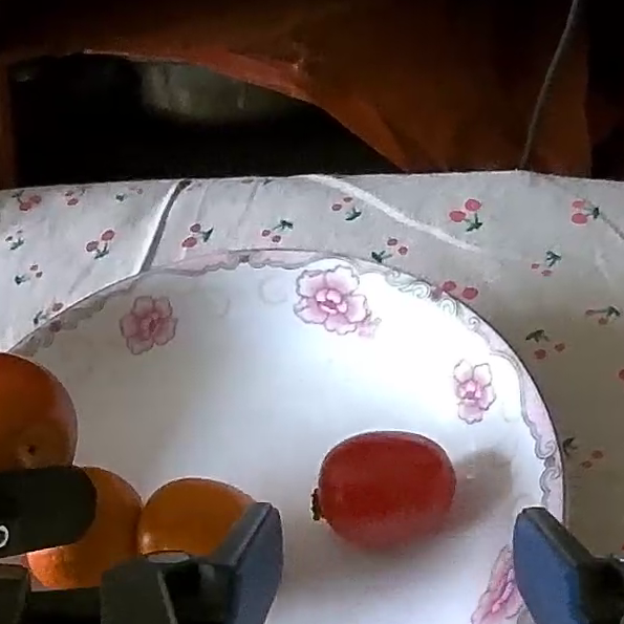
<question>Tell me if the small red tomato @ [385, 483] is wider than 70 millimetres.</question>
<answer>nope</answer>
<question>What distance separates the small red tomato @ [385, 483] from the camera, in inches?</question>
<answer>around 7.4 inches</answer>
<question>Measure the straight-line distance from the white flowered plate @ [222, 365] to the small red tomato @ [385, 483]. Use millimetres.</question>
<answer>around 87 millimetres</answer>
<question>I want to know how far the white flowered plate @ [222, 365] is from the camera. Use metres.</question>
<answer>around 0.251 metres</answer>
